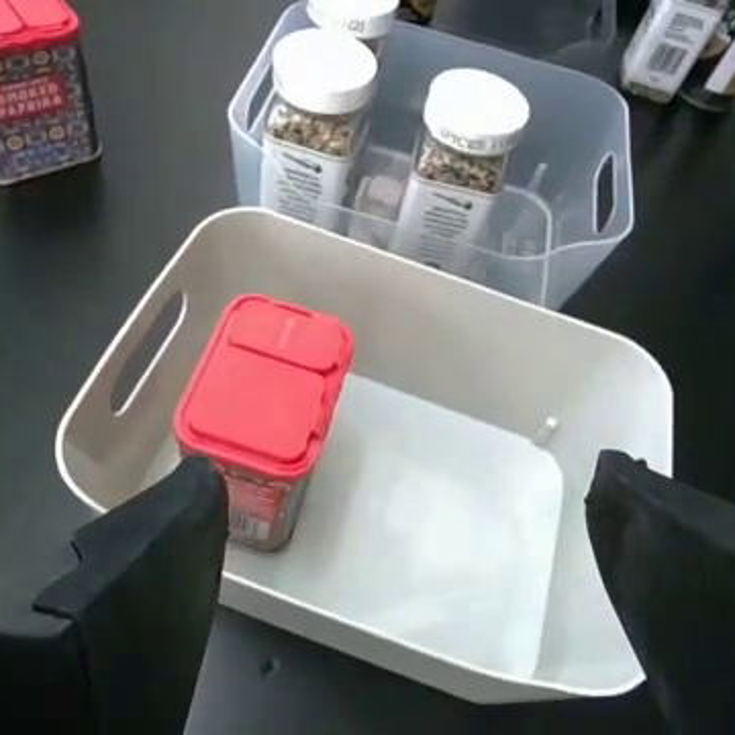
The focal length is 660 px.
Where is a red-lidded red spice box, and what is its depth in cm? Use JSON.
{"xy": [254, 411], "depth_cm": 21.3}
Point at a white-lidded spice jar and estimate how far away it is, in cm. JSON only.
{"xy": [323, 62], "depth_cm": 28.5}
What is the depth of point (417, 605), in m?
0.270
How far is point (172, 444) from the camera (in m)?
0.290
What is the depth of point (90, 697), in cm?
6.0
